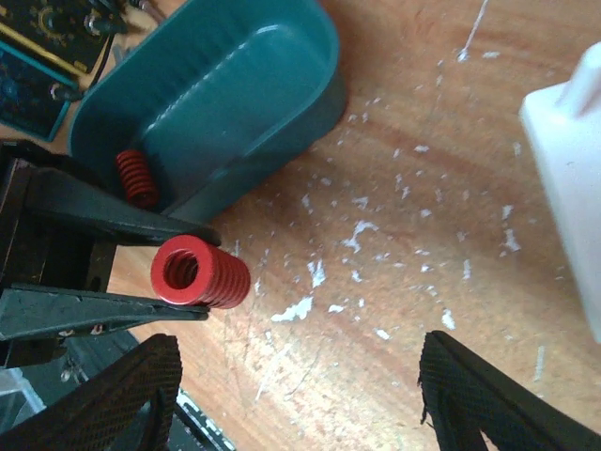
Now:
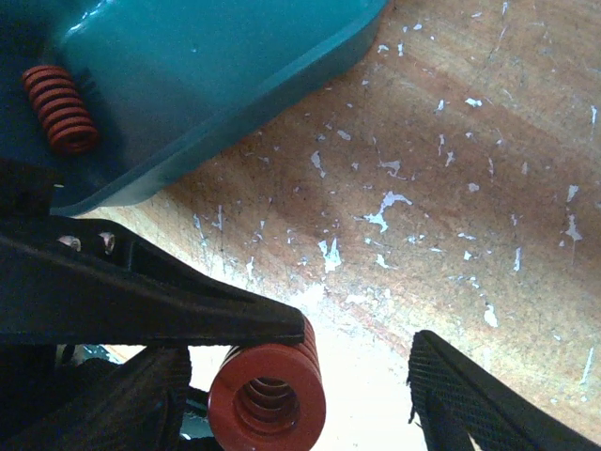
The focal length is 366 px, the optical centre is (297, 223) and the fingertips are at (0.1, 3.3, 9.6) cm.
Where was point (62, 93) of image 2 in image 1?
[138, 167]
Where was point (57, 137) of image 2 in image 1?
[132, 194]
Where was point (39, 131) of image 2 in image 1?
[122, 192]
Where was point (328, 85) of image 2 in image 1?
[313, 146]
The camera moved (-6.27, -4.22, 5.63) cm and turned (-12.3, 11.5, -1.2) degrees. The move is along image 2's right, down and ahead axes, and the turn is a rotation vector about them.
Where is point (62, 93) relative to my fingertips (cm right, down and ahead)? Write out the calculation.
In image 1: (138, 167)
Lens distortion: small
Corrected for the turn = (138, 167) rotated by (12.3, -11.5, 1.2) degrees = (29, 65)
Disparity in x = 29 - 62 = -33 px
Pixels from centre = 29 - 297 = -268 px
Depth = (focal length * move right - pixels from centre * move ahead) / disparity = (366 * (-6.27) - (-268) * 5.63) / (-33) = (-2294.82 - (-1508.84)) / (-33) = -785.98 / (-33) = 23.8 cm
Right of the camera: about -15.5 cm
Down from the camera: about -8.6 cm
From the fingertips = (right, down, depth) - fingertips = (-15.5, -8.6, 23.8) - (0.1, 3.3, 9.6) = (-15.6, -11.9, 14.2) cm
Between the fingers? no
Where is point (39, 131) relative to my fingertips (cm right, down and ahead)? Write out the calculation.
In image 1: (122, 192)
Lens distortion: small
Corrected for the turn = (122, 192) rotated by (12.3, -11.5, 1.2) degrees = (10, 95)
Disparity in y = 95 - 131 = -36 px
Pixels from centre = 95 - 223 = -128 px
Depth = (focal length * move down - pixels from centre * move ahead) / disparity = (366 * (-4.22) - (-128) * 5.63) / (-36) = (-1544.52 - (-720.64)) / (-36) = -823.88 / (-36) = 22.9 cm
Right of the camera: about -16.4 cm
Down from the camera: about -5.8 cm
From the fingertips = (right, down, depth) - fingertips = (-16.4, -5.8, 22.9) - (0.1, 3.3, 9.6) = (-16.5, -9.1, 13.3) cm
Between the fingers? no
